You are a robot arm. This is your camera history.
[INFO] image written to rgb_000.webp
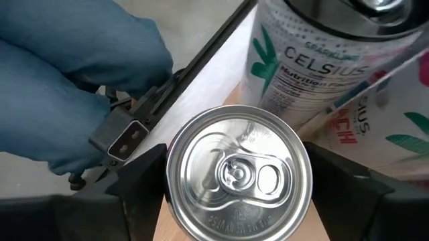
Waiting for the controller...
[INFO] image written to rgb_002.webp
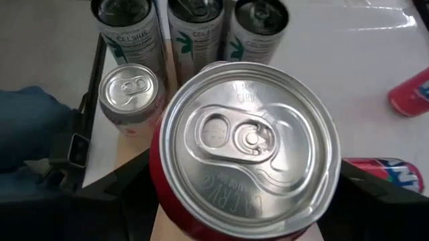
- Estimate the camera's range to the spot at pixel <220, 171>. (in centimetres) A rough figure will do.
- 7cm.
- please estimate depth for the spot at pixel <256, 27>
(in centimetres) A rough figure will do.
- 20cm.
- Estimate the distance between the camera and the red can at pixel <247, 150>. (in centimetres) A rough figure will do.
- 7cm.
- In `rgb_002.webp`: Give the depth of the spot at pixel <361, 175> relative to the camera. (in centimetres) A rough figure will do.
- 7cm.
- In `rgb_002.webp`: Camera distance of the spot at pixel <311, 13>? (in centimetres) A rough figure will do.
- 49cm.
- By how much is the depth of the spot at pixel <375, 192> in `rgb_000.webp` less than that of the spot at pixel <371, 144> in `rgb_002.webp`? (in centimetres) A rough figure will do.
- 32cm.
